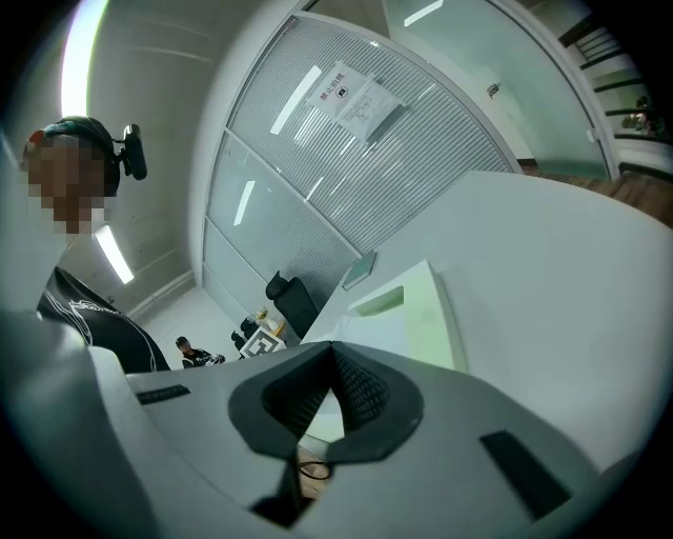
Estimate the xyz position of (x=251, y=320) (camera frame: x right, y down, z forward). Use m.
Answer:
(-1.450, 0.972, 2.523)

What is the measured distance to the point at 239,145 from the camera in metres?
1.057

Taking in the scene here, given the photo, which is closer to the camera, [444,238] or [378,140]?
[444,238]

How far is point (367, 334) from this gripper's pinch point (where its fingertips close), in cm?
30.8

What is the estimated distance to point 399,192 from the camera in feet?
2.789

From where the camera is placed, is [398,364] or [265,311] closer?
[398,364]

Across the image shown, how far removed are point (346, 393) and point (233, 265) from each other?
2.278 metres

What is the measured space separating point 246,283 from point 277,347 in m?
2.044

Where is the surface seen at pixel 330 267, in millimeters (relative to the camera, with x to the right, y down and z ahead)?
(-33, 23, 1323)

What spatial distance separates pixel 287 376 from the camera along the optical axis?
0.069 metres

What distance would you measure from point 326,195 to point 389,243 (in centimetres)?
53.5

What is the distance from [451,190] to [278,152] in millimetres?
1139

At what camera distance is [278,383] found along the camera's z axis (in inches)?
2.45

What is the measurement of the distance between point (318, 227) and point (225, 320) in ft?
10.777

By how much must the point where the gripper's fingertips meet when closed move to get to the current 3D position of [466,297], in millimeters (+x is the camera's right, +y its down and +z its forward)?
(230, 2, 115)

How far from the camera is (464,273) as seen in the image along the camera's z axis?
263 millimetres

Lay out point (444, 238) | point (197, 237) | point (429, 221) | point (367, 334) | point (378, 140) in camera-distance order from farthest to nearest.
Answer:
point (197, 237)
point (378, 140)
point (429, 221)
point (444, 238)
point (367, 334)

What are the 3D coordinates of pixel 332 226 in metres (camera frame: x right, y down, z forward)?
(-0.013, -0.272, 1.112)

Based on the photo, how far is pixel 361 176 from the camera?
0.887m

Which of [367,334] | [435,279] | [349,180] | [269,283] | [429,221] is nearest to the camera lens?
[435,279]

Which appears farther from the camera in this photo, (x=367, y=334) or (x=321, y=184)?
(x=321, y=184)

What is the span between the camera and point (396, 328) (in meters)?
0.312

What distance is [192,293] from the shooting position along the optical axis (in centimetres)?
288.4

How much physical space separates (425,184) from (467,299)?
0.810 metres

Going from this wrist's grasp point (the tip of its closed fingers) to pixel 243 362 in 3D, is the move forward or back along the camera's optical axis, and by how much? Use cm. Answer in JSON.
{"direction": "back", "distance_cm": 3.4}

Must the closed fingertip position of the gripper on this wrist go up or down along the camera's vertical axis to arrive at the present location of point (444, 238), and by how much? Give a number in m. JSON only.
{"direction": "up", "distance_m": 0.133}

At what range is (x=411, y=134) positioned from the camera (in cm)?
67.0
